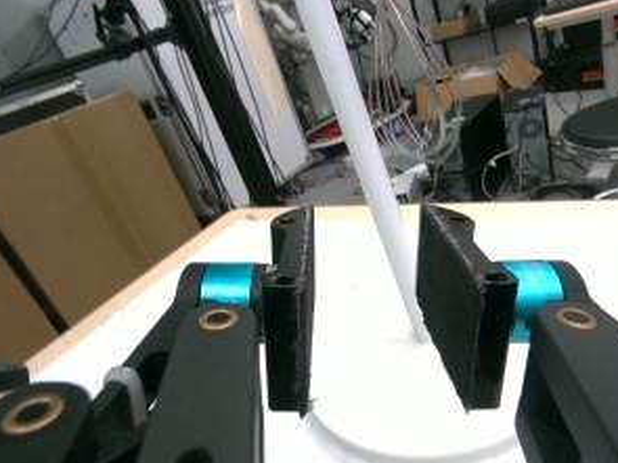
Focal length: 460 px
### camera-to-spot at pixel 246,17 minus camera-to-pole at 348,112?
~2.20 m

### Say the depth of the spot at pixel 587,42.
~2.52 m

### camera distance: the spot at pixel 432,166 less than the spot at pixel 34,1? True or false?
true

### Let me know whether the spot at pixel 99,168 is farther from the camera than 4.2 m. True or false?
false

### Find the distance between the spot at pixel 323,40 and the camera.
~0.26 m

### I'd like the distance from the camera to the spot at pixel 244,340.
~0.06 m

### I'm wondering how far the pole at 348,112 is from the spot at pixel 34,1.
~2.99 m

### Measure the spot at pixel 587,42 to the spot at pixel 244,340, straight line.
~3.12 m

